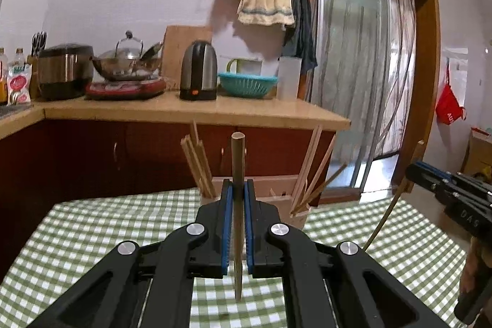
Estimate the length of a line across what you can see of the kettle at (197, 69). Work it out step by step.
Real size ≈ 13.9 cm
Edge pixels: (181, 69), (217, 71)
Size in the image = sqrt((217 - 181)^2 + (71 - 69)^2) = 36 px
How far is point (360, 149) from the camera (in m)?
1.643
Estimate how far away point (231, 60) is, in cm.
99.2
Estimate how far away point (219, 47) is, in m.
1.155
